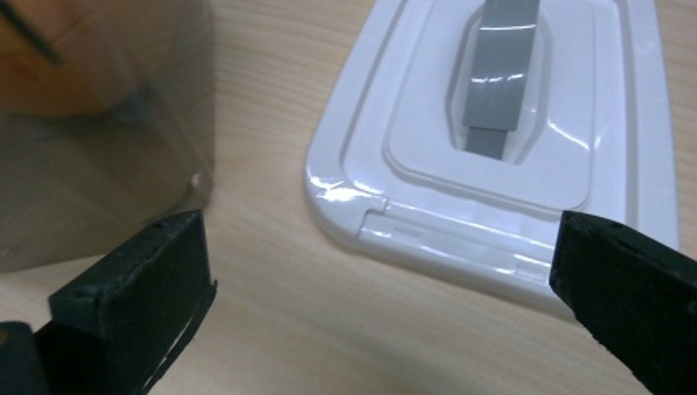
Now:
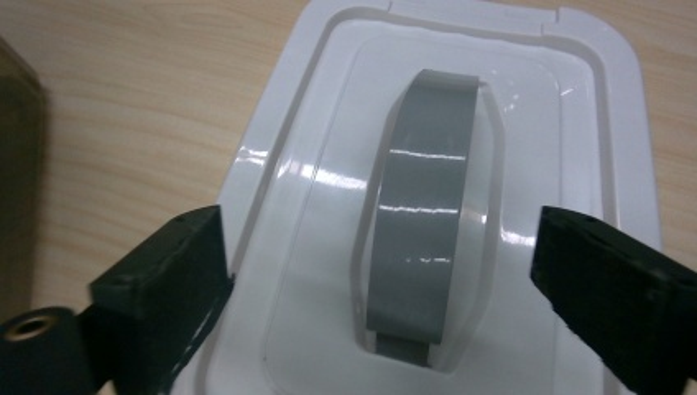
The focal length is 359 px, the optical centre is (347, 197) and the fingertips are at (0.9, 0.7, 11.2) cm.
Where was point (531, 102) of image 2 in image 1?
[572, 19]
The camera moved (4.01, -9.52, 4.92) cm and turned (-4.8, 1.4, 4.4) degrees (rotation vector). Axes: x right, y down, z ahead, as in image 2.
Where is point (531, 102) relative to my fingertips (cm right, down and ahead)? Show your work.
Match in image 1: (572, 19)
Lens distortion: small
Corrected for the turn = (572, 19) rotated by (4.8, -1.4, -4.4) degrees = (555, -35)
Disparity in y = -35 - 102 = -137 px
Pixels from centre = -35 - 197 = -232 px
Depth = (focal length × move down - pixels from centre × move ahead) / disparity = (359 × (-9.52) - (-232) × 4.92) / (-137) = (-3417.68 - (-1141.44)) / (-137) = -2276.24 / (-137) = 16.6 cm
Right of the camera = (x - centre x) × depth / focal length = (531 - 347) × 16.6 / 359 = 8.5 cm
Down from the camera = (y - centre y) × depth / focal length = (102 - 197) × 16.6 / 359 = -4.4 cm
Offset = (right, down, depth) - fingertips = (8.5, -4.4, 16.6) - (0.9, 0.7, 11.2) = (7.6, -5.1, 5.4) cm
If I closed now, would that point be between the fingertips? no
